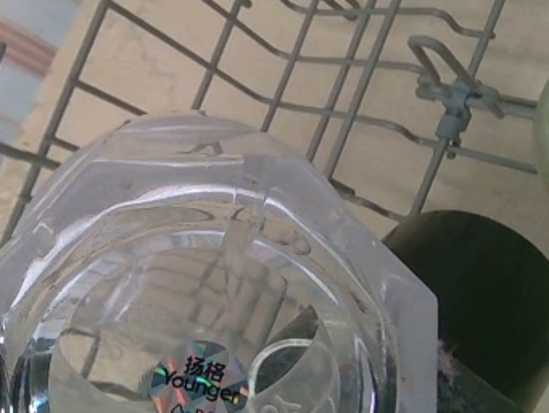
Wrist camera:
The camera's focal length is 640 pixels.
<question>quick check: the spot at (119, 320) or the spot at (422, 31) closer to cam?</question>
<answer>spot at (119, 320)</answer>
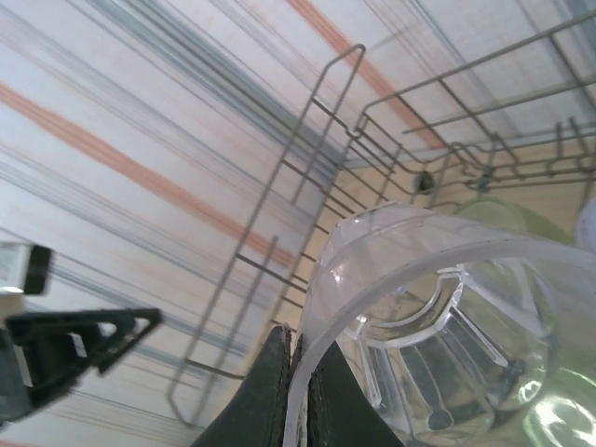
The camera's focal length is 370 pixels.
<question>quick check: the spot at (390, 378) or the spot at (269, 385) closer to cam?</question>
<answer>spot at (269, 385)</answer>
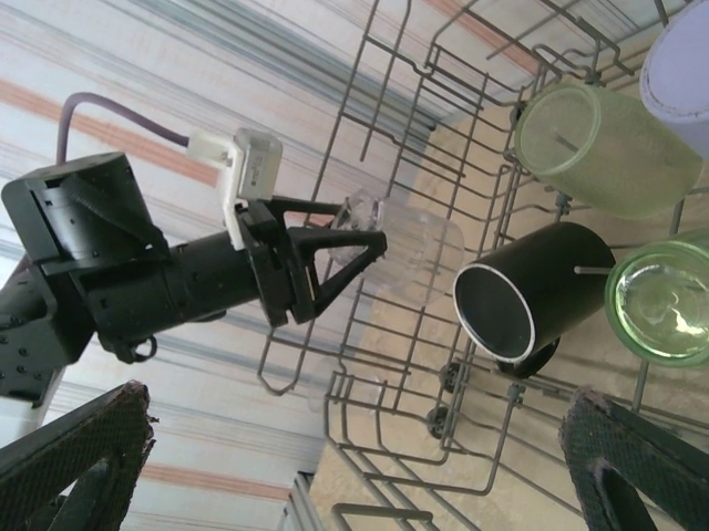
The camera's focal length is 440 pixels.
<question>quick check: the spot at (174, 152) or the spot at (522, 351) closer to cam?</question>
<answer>spot at (522, 351)</answer>
